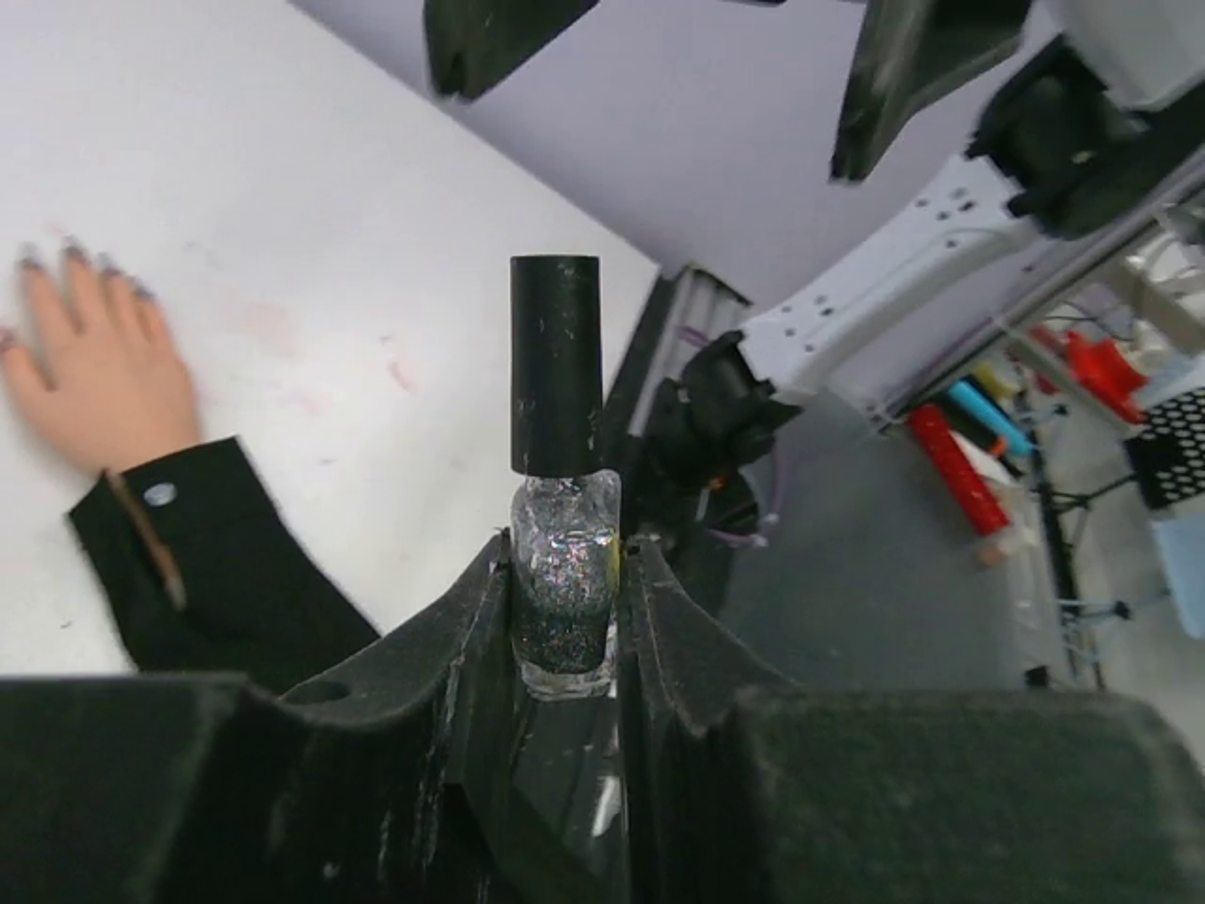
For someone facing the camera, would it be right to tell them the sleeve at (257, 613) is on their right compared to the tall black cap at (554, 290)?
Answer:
yes
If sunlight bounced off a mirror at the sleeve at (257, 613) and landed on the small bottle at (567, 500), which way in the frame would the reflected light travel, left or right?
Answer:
right
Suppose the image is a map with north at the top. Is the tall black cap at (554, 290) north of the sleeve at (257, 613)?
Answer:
yes
